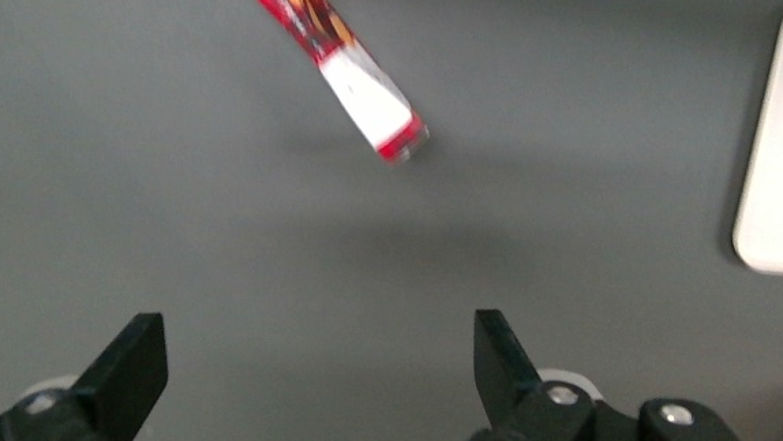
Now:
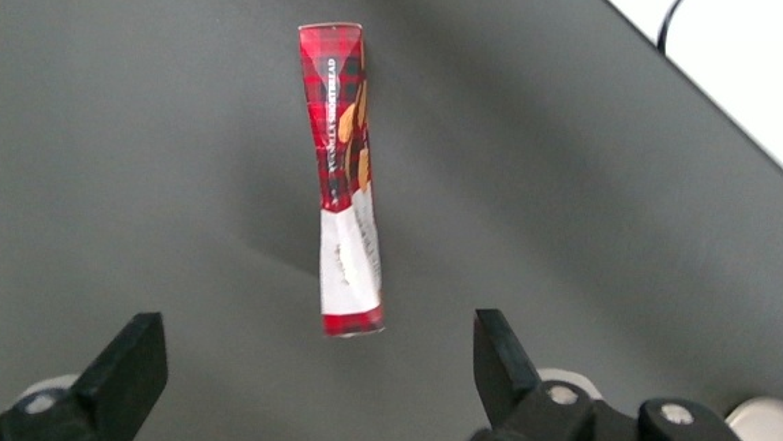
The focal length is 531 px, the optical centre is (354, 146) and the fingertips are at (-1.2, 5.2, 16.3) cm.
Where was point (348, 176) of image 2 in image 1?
[324, 32]
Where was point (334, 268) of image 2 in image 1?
[357, 104]
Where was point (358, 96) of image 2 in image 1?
out of view
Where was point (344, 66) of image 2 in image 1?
out of view
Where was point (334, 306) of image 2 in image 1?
[378, 135]
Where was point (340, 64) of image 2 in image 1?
out of view
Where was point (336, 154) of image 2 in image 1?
[298, 16]
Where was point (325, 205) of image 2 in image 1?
[318, 62]
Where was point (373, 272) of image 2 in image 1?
[391, 91]
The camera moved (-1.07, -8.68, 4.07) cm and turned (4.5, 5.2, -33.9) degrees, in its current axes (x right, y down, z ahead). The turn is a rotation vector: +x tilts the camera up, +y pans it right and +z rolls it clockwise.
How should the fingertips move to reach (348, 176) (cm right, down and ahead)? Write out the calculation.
In image 1: (324, 32)
Lens distortion: small
Corrected for the turn = (324, 32) rotated by (-4.5, -5.2, 33.9) degrees = (335, 61)
Parallax in y = 61 - 176 = -115 px
Pixels from centre = 61 - 146 = -85 px
Depth = (focal length · move down - pixels from centre · move ahead) / parallax = (531 · (-8.68) - (-85) · 4.07) / (-115) = (-4609.08 - (-345.95)) / (-115) = -4263.13 / (-115) = 37.1 cm
Right of the camera = (x - centre x) · depth / focal length = (348 - 354) · 37.1 / 531 = -0.4 cm
Down from the camera = (y - centre y) · depth / focal length = (176 - 146) · 37.1 / 531 = 2.1 cm
Offset = (right, down, depth) - fingertips = (-0.4, 2.1, 37.1) - (-1.2, 5.2, 16.3) = (0.8, -3.1, 20.8) cm
Would the fingertips close on that exact spot? no
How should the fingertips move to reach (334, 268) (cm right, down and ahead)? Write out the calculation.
In image 1: (357, 104)
Lens distortion: small
Corrected for the turn = (357, 104) rotated by (-4.5, -5.2, 33.9) degrees = (322, 138)
Parallax in y = 138 - 268 = -130 px
Pixels from centre = 138 - 146 = -8 px
Depth = (focal length · move down - pixels from centre · move ahead) / parallax = (531 · (-8.68) - (-8) · 4.07) / (-130) = (-4609.08 - (-32.56)) / (-130) = -4576.52 / (-130) = 35.2 cm
Right of the camera = (x - centre x) · depth / focal length = (334 - 354) · 35.2 / 531 = -1.3 cm
Down from the camera = (y - centre y) · depth / focal length = (268 - 146) · 35.2 / 531 = 8.1 cm
Offset = (right, down, depth) - fingertips = (-1.3, 8.1, 35.2) - (-1.2, 5.2, 16.3) = (-0.1, 2.9, 18.9) cm
Would the fingertips close on that exact spot? no
